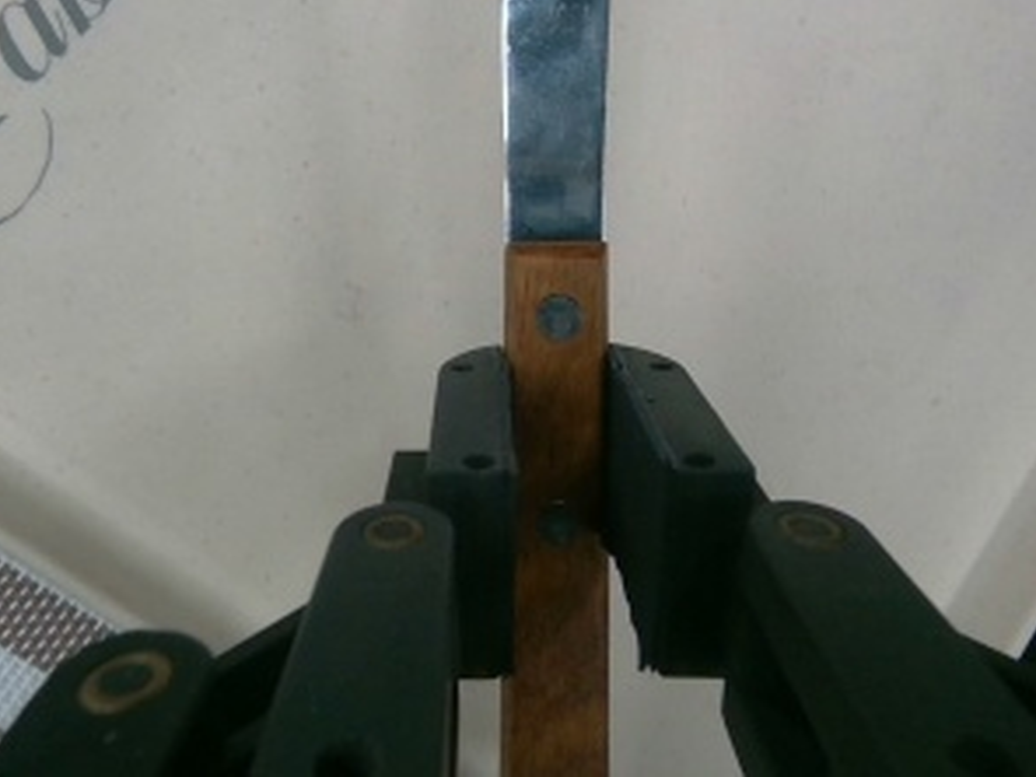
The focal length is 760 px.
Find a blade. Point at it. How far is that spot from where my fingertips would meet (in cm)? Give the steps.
Where the fingertips would meet: at (558, 407), depth ≈ 11.4 cm
Blade: at (551, 134), depth ≈ 9.0 cm
Ahead = object depth − fingertip depth = 9.0 − 11.4 = -2.4 cm
Right of the fingertips ≈ -0.3 cm
Down from the fingertips ≈ -3.4 cm
Distance = √(ahead² + right² + down²) = √((-2.4)² + (-0.3)² + (-3.4)²) = 4.2 cm
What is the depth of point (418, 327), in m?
0.141
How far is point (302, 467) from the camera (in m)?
0.137
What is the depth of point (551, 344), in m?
0.092
